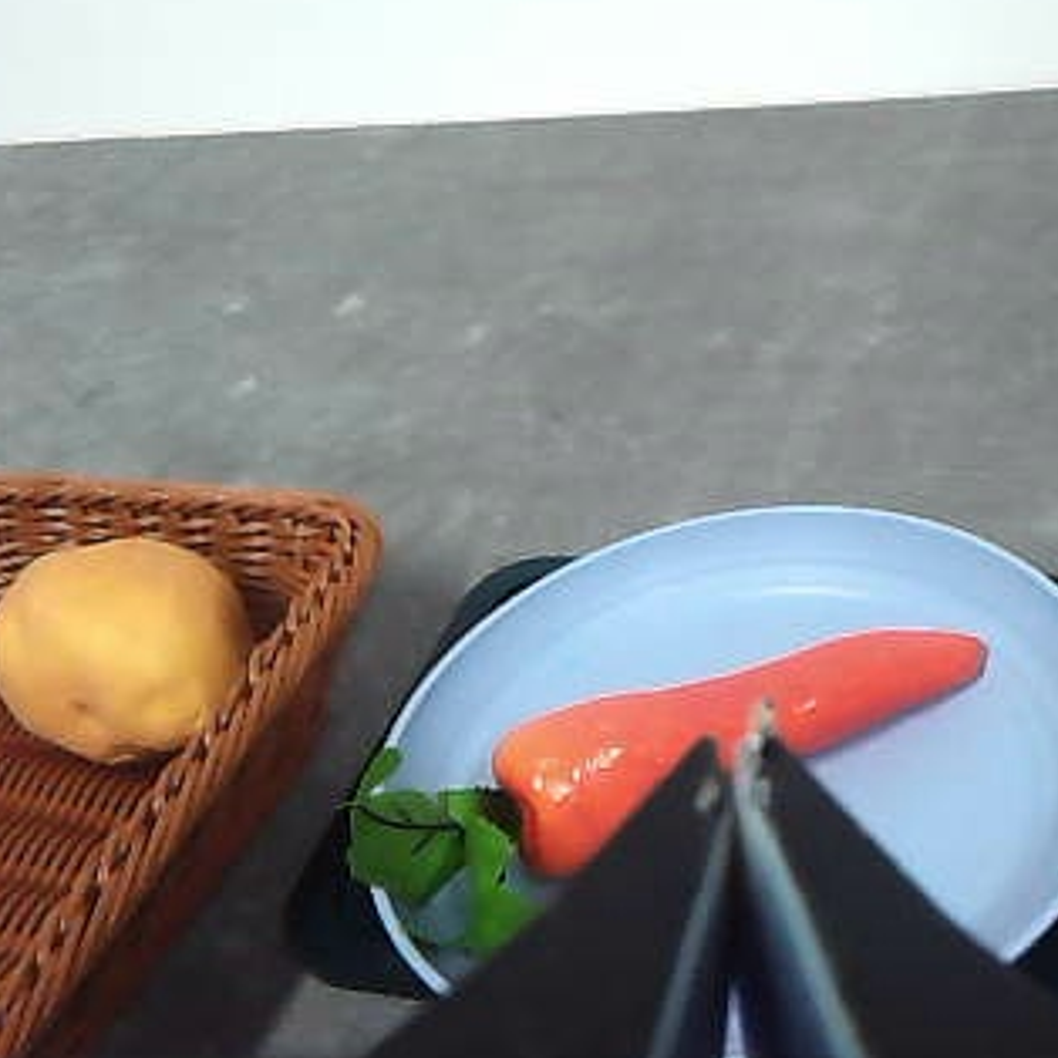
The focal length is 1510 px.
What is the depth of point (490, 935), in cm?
34.8
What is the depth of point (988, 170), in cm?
68.7
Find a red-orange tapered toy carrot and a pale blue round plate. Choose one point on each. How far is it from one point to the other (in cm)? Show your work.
Red-orange tapered toy carrot: at (726, 709), depth ≈ 39.6 cm
Pale blue round plate: at (1046, 759), depth ≈ 39.4 cm
Difference across the image ≈ 8.4 cm
Depth difference = 39.6 - 39.4 = 0.2 cm
Total distance = √(difference across the image² + depth difference²) = √(8.4² + 0.2²) = 8.4 cm
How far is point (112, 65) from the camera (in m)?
0.892
